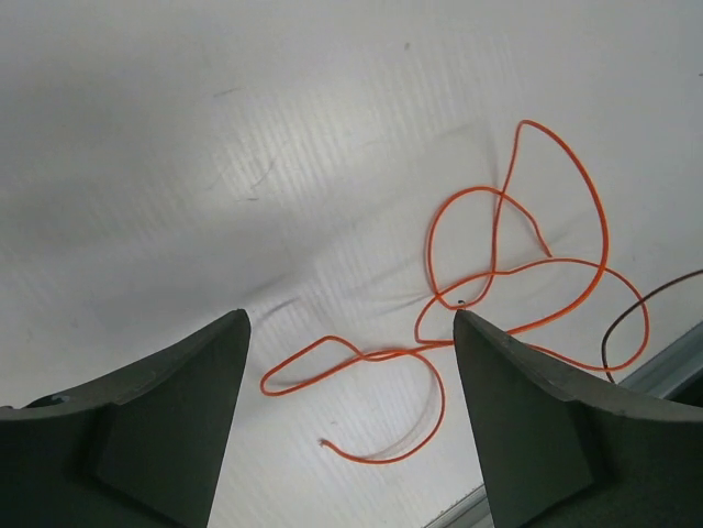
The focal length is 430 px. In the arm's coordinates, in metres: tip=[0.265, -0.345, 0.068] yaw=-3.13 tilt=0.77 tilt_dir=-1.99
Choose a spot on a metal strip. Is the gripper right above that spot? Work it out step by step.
Metal strip: pixel (674, 367)
Going straight down, the gripper lands at: (290, 289)
Gap right in the picture ≈ 0.307 m
Gap up in the picture ≈ -0.091 m
Picture right, in the arm's axes = (cos(yaw), sin(yaw)) = (cos(-3.13), sin(-3.13)) = (-1.000, -0.012)
Picture up, in the arm's axes = (-sin(yaw), cos(yaw)) = (0.012, -1.000)
Move = gap right × picture right + gap up × picture up = 0.307 × (-1.000, -0.012) + (-0.091) × (0.012, -1.000) = (-0.308, 0.087) m
Target = tip + move = (0.265, -0.345) + (-0.308, 0.087) = (-0.043, -0.258) m
Distance to move = √((-0.308)² + 0.087²) = 0.320 m
Lined up (within 0.02 m)? 0.320 ≥ 0.02, so no
